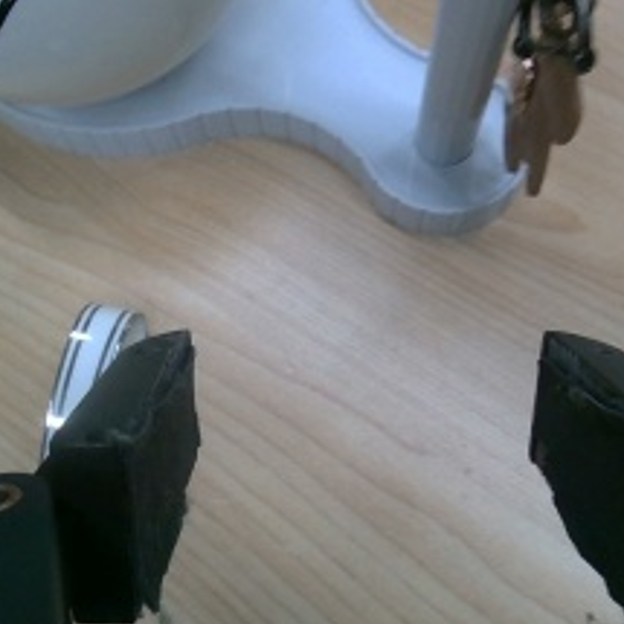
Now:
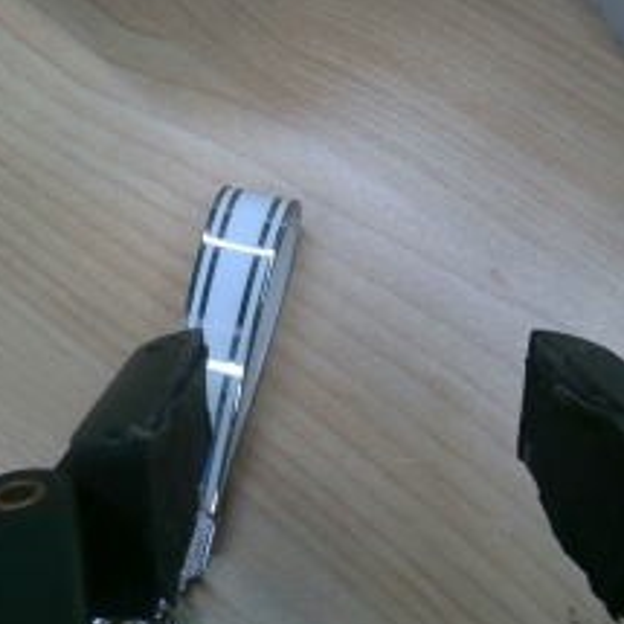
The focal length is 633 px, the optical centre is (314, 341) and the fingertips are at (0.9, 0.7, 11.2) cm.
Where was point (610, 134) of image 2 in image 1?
[367, 265]
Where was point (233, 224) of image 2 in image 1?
[92, 326]
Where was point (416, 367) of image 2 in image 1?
[233, 432]
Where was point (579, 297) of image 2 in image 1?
[347, 378]
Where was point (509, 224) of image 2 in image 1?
[298, 328]
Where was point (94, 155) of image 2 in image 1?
[4, 282]
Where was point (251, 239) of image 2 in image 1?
[103, 335]
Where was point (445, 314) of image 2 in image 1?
[253, 393]
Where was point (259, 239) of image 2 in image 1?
[109, 335]
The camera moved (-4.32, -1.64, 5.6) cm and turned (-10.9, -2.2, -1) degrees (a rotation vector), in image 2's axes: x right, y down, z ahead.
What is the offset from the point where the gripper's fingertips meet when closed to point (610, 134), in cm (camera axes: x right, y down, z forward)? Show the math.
Match in image 1: (367, 265)
Lens distortion: small
With the camera's turn undone = (367, 265) rotated by (10.9, 2.2, 1) degrees = (397, 139)
Parallax in x = 397 − 610 = -213 px
Pixels from centre = 397 − 314 = 83 px
Depth = (focal length × move right − pixels from centre × move ahead) / parallax = (633 × (-4.32) − 83 × 5.6) / (-213) = (-2734.56 − 464.8) / (-213) = -3199.36 / (-213) = 15.0 cm
Right of the camera = (x − centre x) × depth / focal length = (610 − 314) × 15.0 / 633 = 7.0 cm
Down from the camera = (y − centre y) × depth / focal length = (134 − 341) × 15.0 / 633 = -4.9 cm
From the fingertips = (right, down, depth) − fingertips = (7.0, -4.9, 15.0) − (0.9, 0.7, 11.2) = (6.1, -5.6, 3.8) cm
Between the fingers? no
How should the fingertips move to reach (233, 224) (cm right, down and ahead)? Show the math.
Match in image 1: (92, 326)
Lens distortion: small
With the camera's turn undone = (92, 326) rotated by (10.9, 2.2, 1) degrees = (116, 201)
Parallax in x = 116 − 233 = -117 px
Pixels from centre = 116 − 314 = -198 px
Depth = (focal length × move right − pixels from centre × move ahead) / parallax = (633 × (-4.32) − (-198) × 5.6) / (-117) = (-2734.56 − (-1108.8)) / (-117) = -1625.76 / (-117) = 13.9 cm
Right of the camera = (x − centre x) × depth / focal length = (233 − 314) × 13.9 / 633 = -1.8 cm
Down from the camera = (y − centre y) × depth / focal length = (224 − 341) × 13.9 / 633 = -2.6 cm
From the fingertips = (right, down, depth) − fingertips = (-1.8, -2.6, 13.9) − (0.9, 0.7, 11.2) = (-2.7, -3.3, 2.7) cm
Between the fingers? no
